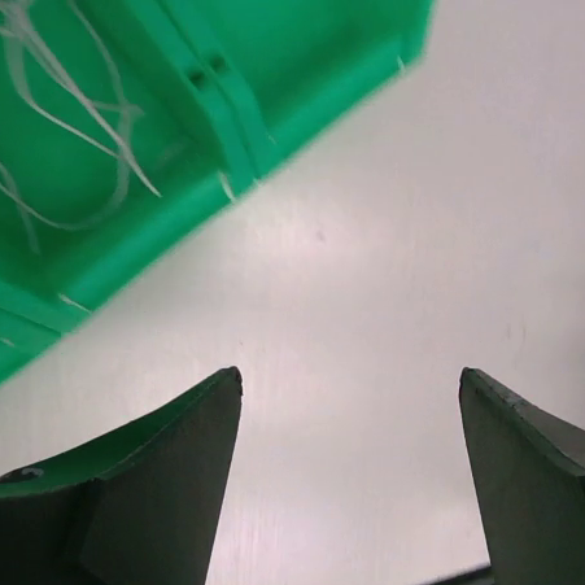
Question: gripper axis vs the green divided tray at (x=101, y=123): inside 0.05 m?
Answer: Nope

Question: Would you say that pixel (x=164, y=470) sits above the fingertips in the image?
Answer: Nope.

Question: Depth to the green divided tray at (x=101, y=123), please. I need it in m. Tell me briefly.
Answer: Estimated at 0.249 m.

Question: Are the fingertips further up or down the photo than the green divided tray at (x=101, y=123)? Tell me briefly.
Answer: The fingertips are further down in the photo.

